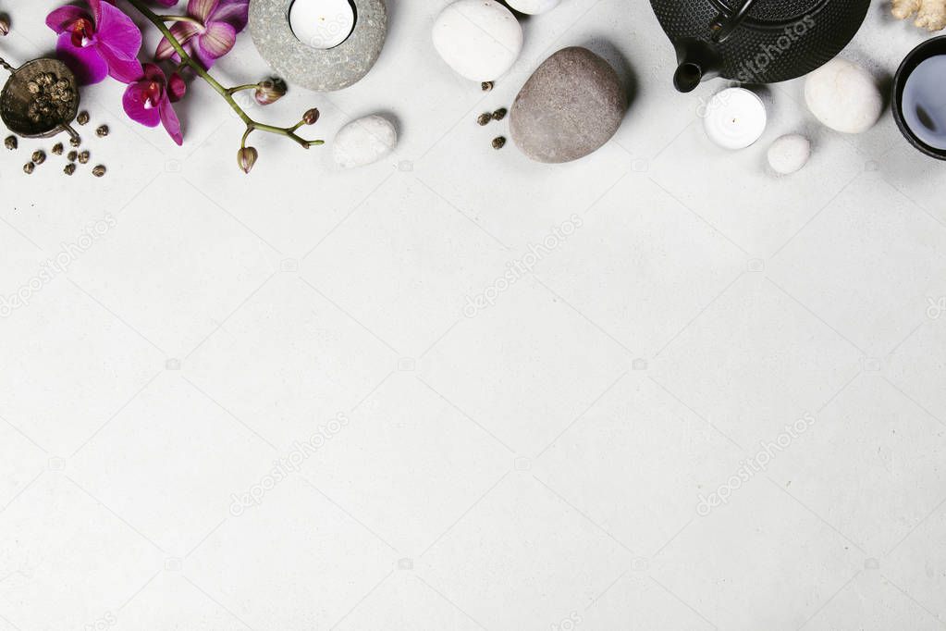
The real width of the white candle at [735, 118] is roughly 4cm.
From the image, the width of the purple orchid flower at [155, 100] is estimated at 4cm.
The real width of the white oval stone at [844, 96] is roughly 4cm.
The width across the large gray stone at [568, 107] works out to 6cm.
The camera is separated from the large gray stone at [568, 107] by 66cm.
